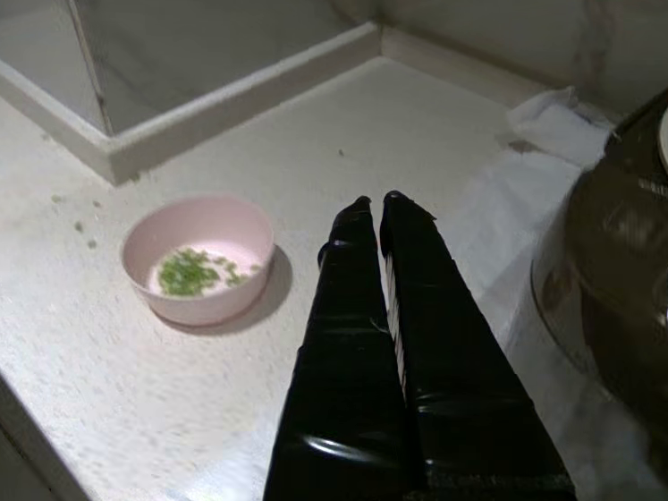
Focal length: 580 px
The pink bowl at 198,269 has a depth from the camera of 0.482 metres.
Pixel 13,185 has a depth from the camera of 0.571 metres.
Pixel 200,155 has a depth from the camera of 0.611 metres.
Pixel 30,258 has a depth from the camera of 0.499 metres.
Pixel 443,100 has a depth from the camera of 0.693 metres.
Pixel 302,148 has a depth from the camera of 0.621 metres.
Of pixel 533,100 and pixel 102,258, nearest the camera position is pixel 102,258.
